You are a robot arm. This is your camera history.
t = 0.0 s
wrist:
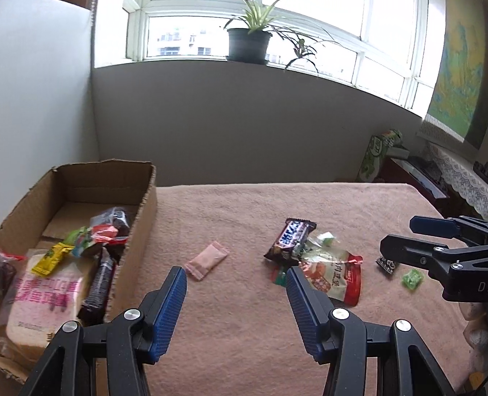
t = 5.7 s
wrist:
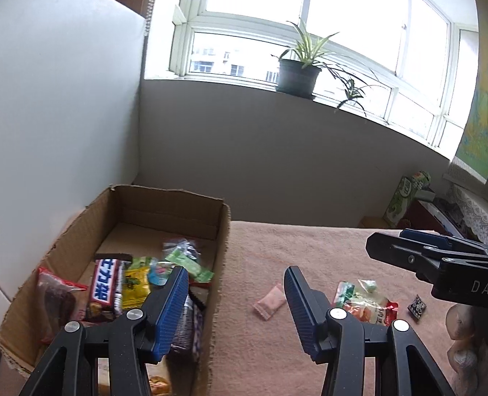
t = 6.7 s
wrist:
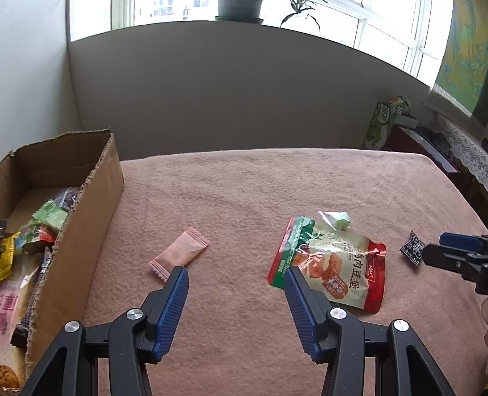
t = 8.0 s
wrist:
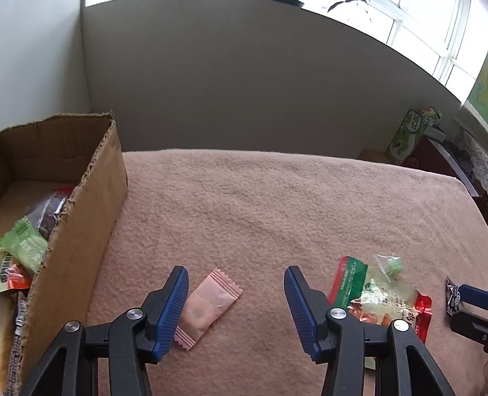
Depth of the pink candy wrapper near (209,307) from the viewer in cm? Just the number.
11.1
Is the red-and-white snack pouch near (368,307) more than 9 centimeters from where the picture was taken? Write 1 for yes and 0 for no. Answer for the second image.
1
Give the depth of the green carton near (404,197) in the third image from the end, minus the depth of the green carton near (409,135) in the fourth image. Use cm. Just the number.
15.6
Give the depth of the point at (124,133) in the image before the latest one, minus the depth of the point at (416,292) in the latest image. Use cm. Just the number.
47.4
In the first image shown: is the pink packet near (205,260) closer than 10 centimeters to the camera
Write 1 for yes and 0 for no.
0
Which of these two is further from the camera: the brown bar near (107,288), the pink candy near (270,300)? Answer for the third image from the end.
pink candy
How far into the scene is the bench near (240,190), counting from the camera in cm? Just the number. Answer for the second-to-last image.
22.4
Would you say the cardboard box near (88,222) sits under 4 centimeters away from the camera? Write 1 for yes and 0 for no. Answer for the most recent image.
0
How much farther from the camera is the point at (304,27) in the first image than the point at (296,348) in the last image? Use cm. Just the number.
104.6
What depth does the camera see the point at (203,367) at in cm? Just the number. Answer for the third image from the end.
11.2
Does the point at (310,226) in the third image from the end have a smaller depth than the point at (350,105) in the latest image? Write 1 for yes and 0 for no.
0
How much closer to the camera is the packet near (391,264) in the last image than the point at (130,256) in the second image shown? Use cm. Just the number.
4.8
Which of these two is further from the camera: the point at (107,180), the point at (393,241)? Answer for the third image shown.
point at (393,241)
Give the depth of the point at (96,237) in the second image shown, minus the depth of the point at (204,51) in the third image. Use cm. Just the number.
-28.6
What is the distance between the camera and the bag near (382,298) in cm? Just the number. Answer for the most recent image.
12.2
